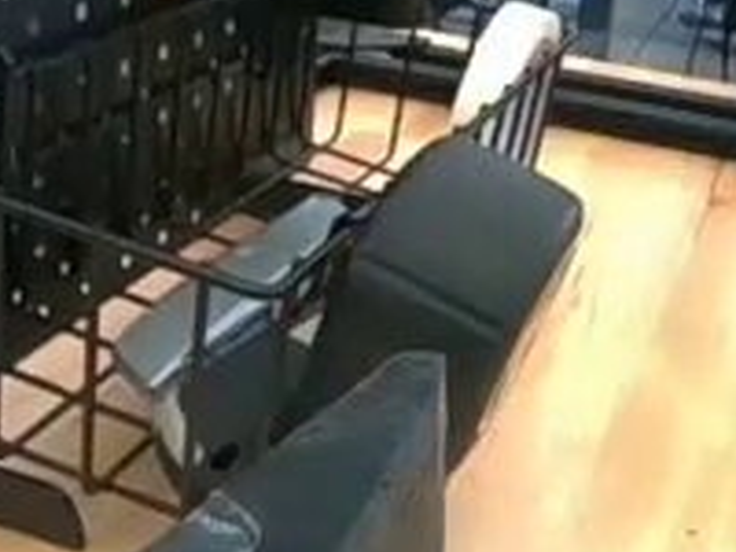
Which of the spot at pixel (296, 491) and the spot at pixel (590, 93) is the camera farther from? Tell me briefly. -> My answer is the spot at pixel (590, 93).
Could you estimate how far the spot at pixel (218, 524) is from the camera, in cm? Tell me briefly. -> 7.3 cm.
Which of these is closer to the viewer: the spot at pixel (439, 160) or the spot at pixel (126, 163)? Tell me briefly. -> It's the spot at pixel (439, 160).
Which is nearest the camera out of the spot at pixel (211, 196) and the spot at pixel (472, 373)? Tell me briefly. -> The spot at pixel (472, 373) is closest.
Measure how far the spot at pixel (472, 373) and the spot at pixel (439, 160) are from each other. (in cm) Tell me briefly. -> They're about 5.4 cm apart.
